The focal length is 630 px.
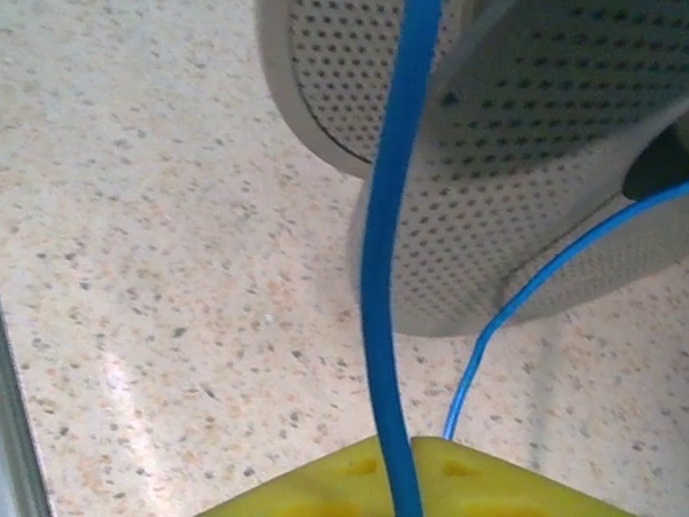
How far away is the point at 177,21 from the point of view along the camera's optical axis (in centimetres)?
32.5

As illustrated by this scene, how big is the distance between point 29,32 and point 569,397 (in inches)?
12.51

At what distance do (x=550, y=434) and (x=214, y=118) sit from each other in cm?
20.1

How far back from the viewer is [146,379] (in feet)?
0.823

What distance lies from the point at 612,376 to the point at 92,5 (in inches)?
12.33

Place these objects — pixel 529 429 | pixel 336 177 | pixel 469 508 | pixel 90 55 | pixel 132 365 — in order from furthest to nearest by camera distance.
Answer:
pixel 90 55
pixel 336 177
pixel 132 365
pixel 529 429
pixel 469 508

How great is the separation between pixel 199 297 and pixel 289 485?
0.192 meters

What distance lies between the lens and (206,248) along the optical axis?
27.0 centimetres

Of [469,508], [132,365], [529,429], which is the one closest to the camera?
[469,508]

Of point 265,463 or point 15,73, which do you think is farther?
point 15,73

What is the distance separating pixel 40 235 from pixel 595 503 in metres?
0.271

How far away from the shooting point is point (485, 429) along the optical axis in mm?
224

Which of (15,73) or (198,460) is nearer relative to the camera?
(198,460)

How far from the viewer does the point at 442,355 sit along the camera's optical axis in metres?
0.237

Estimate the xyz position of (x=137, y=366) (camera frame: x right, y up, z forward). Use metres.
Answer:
(-0.080, -0.042, 0.254)

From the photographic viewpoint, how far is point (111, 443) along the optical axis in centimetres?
24.3

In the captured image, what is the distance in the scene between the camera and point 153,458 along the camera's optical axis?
0.238 metres

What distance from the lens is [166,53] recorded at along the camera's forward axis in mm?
318

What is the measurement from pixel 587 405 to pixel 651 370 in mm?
28

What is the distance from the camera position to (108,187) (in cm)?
29.0

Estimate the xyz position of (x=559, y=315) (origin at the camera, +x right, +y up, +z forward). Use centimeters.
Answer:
(8.3, -2.2, 23.6)

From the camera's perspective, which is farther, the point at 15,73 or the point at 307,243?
the point at 15,73

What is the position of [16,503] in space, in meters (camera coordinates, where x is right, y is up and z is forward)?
(-0.117, -0.088, 0.240)
